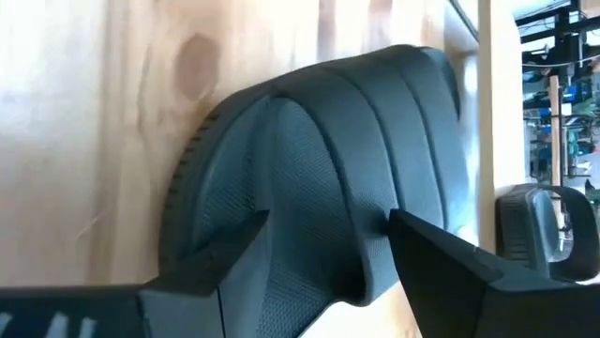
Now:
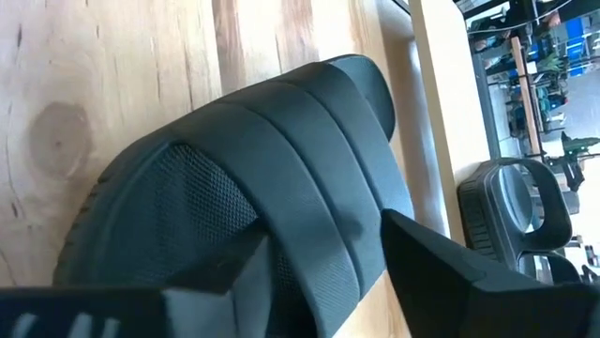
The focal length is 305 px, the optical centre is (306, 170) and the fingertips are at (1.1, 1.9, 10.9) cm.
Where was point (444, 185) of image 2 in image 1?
[484, 196]
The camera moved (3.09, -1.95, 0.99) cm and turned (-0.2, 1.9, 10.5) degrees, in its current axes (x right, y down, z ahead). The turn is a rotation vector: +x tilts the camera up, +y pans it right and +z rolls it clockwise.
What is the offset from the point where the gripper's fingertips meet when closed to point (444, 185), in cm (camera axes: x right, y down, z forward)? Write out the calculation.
In image 1: (484, 196)
Lens distortion: small
Corrected for the turn = (484, 196) rotated by (0.2, -1.9, -10.5) degrees = (472, 163)
Shift in x = 472 − 444 = 28 px
Pixels from centre = 472 − 306 = 166 px
Depth = (focal length × move right − pixels from centre × move ahead) / shift = (305 × 3.09 − 166 × 0.99) / 28 = (942.45 − 164.34) / 28 = 778.11 / 28 = 27.8 cm
Right of the camera = (x − centre x) × depth / focal length = (444 − 306) × 27.8 / 305 = 12.6 cm
Down from the camera = (y − centre y) × depth / focal length = (185 − 170) × 27.8 / 305 = 1.4 cm
From the fingertips = (right, down, depth) − fingertips = (12.6, 1.4, 27.8) − (1.1, 1.9, 10.9) = (11.5, -0.5, 16.9) cm
Between the fingers? no
